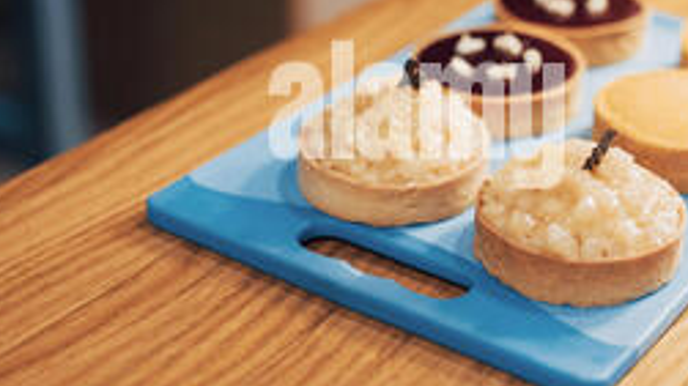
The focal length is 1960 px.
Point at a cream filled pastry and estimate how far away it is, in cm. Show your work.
Pixel: (393, 154)
Opposite edges: (300, 165), (489, 146)
Span in pixels = sqrt((489 - 300)^2 + (165 - 146)^2) = 190 px
Actual span ≈ 8.1 cm
Depth = focal length * actual span / span in pixels = 1960 * 8.1 / 190 = 83.6 cm
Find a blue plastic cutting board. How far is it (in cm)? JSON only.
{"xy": [489, 307], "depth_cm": 78.1}
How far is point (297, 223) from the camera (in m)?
0.831
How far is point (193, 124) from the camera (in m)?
0.917
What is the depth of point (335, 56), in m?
0.976
